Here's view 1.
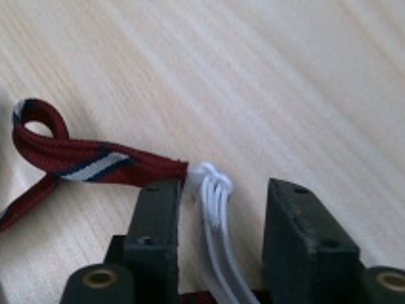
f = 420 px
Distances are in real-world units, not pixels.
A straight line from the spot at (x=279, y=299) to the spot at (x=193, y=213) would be 4 centimetres long.
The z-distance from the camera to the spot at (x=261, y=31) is 14 centimetres.
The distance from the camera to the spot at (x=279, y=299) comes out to 8 centimetres.
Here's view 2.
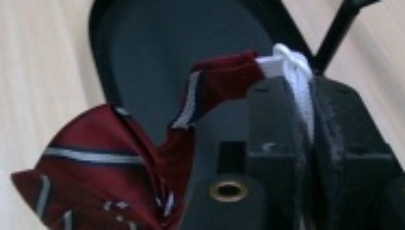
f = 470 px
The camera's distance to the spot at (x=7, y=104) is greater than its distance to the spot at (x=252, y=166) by 27 centimetres.
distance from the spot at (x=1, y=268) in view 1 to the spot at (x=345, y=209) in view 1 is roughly 10 centimetres
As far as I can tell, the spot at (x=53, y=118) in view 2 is 34 centimetres from the camera.
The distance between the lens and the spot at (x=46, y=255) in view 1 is 11 centimetres.
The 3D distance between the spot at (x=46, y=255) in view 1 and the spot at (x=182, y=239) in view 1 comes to 4 centimetres.
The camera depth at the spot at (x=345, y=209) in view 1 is 12 centimetres.
